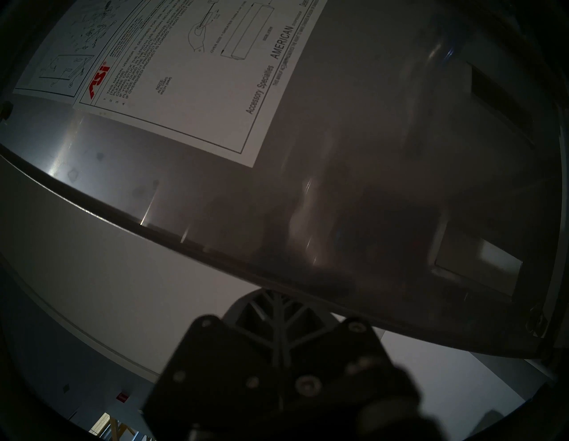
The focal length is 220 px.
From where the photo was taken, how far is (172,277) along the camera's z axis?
0.444m

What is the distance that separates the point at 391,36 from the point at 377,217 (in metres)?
0.119

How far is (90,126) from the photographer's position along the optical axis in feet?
0.337

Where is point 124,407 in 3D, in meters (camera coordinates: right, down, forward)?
(-1.969, 2.294, 1.985)

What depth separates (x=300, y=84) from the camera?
0.360 feet

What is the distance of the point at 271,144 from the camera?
0.108m

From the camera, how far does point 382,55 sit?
0.375 ft

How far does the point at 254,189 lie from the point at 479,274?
0.143 metres

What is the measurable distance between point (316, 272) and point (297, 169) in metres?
0.053

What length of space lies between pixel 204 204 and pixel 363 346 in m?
0.091

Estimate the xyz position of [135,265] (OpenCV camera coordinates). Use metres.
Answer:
(-0.328, 0.096, 0.443)

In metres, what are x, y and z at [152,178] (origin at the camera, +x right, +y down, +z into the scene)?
(-0.067, -0.022, 0.104)

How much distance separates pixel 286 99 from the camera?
10.9 centimetres

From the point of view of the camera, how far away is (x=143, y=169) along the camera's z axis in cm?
10.4

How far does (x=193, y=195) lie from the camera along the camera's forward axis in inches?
4.17

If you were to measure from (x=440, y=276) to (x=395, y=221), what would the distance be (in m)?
0.043

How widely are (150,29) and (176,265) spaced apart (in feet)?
1.395

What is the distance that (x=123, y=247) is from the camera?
44.2cm
